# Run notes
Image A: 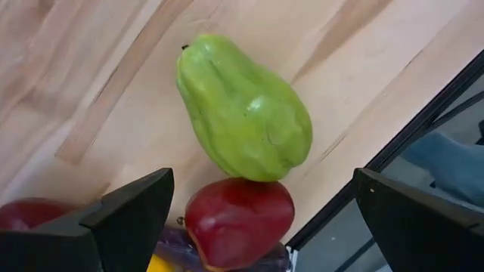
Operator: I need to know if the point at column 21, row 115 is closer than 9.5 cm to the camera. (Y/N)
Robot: N
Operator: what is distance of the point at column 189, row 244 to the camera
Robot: In camera coordinates, the point at column 189, row 244 has a depth of 20.3 cm.
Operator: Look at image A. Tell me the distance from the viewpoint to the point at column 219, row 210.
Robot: The point at column 219, row 210 lies at roughly 16.9 cm from the camera.
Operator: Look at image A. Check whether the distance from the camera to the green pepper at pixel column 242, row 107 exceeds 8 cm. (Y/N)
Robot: Y
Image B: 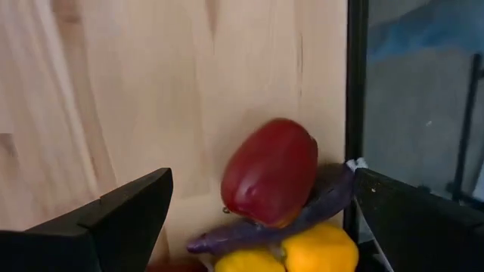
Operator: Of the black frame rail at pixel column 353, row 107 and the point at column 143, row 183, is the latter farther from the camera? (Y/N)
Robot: N
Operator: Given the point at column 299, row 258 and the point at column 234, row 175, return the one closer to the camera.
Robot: Of the two, the point at column 299, row 258 and the point at column 234, row 175, the one nearest the camera is the point at column 234, row 175.
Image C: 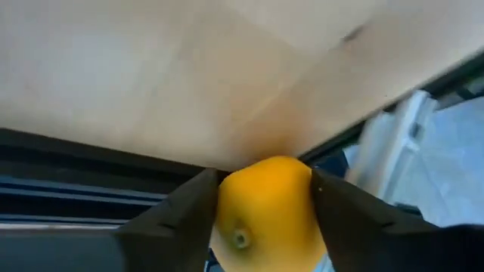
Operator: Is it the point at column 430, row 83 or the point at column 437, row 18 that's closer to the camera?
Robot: Between the point at column 430, row 83 and the point at column 437, row 18, the one more in the foreground is the point at column 437, row 18.
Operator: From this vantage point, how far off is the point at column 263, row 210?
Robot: Looking through the camera, the point at column 263, row 210 is about 9.1 cm away.
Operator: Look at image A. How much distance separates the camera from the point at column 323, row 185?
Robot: From where the picture was taken, the point at column 323, row 185 is about 24.4 cm away.
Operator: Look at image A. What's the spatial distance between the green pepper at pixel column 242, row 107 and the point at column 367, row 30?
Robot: A straight line from the green pepper at pixel column 242, row 107 to the point at column 367, row 30 would be 12.6 cm long.
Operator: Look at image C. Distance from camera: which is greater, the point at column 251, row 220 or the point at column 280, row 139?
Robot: Of the point at column 251, row 220 and the point at column 280, row 139, the camera is farther from the point at column 280, row 139.
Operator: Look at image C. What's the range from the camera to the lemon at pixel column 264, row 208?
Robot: In camera coordinates, the lemon at pixel column 264, row 208 has a depth of 9.1 cm.
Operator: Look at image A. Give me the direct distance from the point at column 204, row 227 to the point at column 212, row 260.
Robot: The 3D distance between the point at column 204, row 227 and the point at column 212, row 260 comes to 2.3 cm.
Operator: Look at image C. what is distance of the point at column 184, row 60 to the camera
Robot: Measured from the camera, the point at column 184, row 60 is 8.2 cm away.
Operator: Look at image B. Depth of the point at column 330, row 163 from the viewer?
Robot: The point at column 330, row 163 appears at a camera distance of 24.8 cm.
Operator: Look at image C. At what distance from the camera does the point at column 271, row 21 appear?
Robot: The point at column 271, row 21 sits 7.3 cm from the camera.
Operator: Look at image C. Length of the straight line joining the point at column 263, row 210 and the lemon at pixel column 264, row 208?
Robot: The vector from the point at column 263, row 210 to the lemon at pixel column 264, row 208 has a length of 0.1 cm.
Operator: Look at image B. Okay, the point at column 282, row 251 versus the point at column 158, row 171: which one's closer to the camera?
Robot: Between the point at column 282, row 251 and the point at column 158, row 171, the one more in the foreground is the point at column 158, row 171.
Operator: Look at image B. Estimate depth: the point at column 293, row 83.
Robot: The camera is separated from the point at column 293, row 83 by 21.8 cm.
